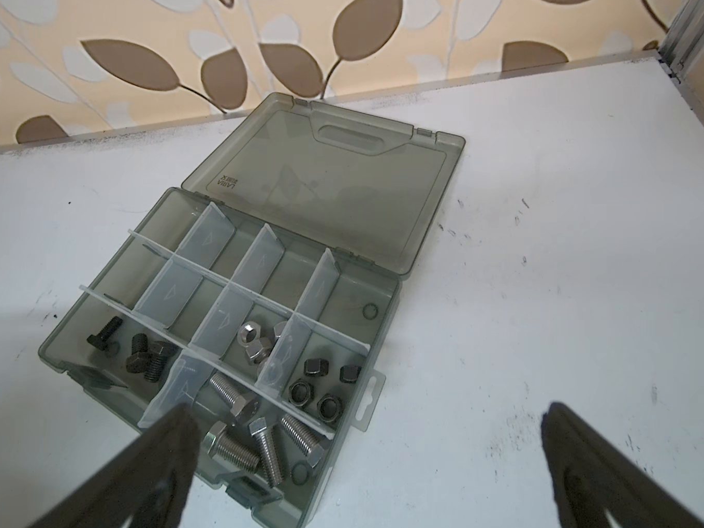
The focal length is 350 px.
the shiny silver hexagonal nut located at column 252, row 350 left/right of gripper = left
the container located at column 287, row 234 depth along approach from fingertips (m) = 0.262
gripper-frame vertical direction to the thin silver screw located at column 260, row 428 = down
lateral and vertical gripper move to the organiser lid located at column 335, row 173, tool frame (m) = left: 0.039 and down: 0.058
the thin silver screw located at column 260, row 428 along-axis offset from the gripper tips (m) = 0.128
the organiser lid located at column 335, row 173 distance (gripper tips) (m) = 0.368
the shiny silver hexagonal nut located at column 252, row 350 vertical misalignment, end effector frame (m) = down: 0.166
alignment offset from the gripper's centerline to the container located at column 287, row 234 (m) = left: 0.083 and down: 0.087
